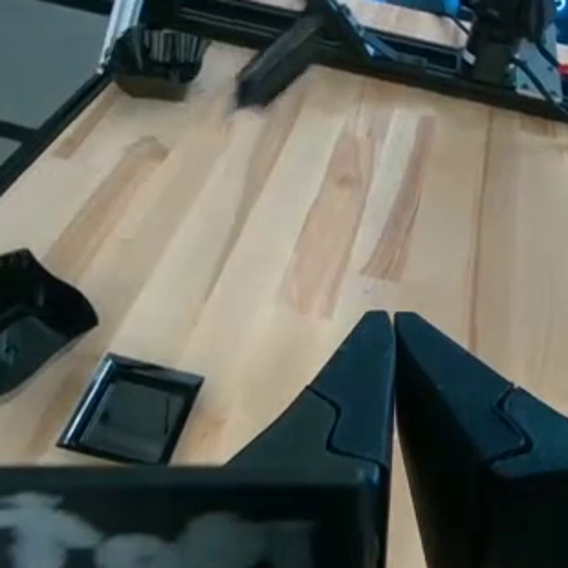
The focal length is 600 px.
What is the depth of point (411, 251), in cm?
47.7
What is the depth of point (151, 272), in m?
0.428
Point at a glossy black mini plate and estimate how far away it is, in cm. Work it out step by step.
Position in the image: (129, 418)
Edges: (80, 399), (183, 425)
Span in pixels = √((183 − 80)² + (425 − 399)²) = 106 px
True span ≈ 6.1 cm
Distance from the camera = focal length × true span / span in pixels = 600 × 6.1 / 106 = 34.5 cm
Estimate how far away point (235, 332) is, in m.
0.403
